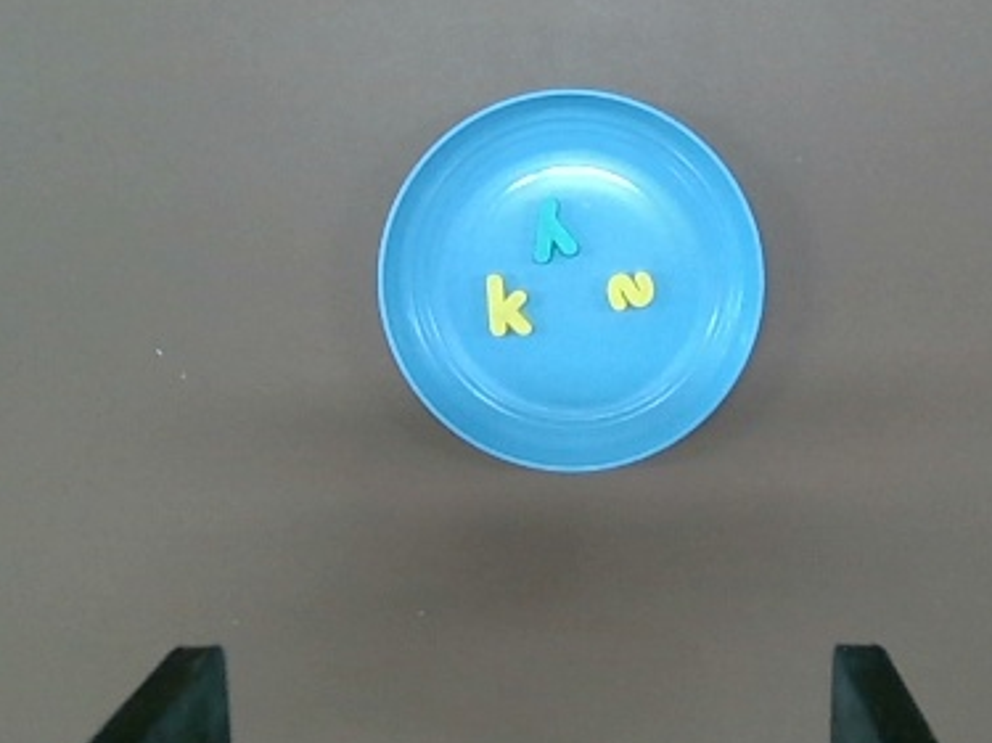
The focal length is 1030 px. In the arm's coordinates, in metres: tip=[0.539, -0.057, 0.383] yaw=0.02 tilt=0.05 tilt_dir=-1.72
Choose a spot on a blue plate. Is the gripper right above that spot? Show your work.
Blue plate: at (570, 255)
Where the gripper would land: (585, 300)
Offset right in the image ~ -0.007 m
Offset up in the image ~ 0.025 m
Image right, in the arm's axes = (cos(yaw), sin(yaw)) = (cos(0.02), sin(0.02)) = (1.000, 0.020)
Image up, in the arm's axes = (-sin(yaw), cos(yaw)) = (-0.020, 1.000)
Move = offset right * image right + offset up * image up = -0.007 * (1.000, 0.020) + 0.025 * (-0.020, 1.000) = (-0.007, 0.025) m
New position = tip + move = (0.539, -0.057) + (-0.007, 0.025) = (0.532, -0.032) m
Distance to move = sqrt((-0.007)**2 + 0.025**2) = 0.026 m
Lined up (within 0.02 m)? 0.026 >= 0.02, so no
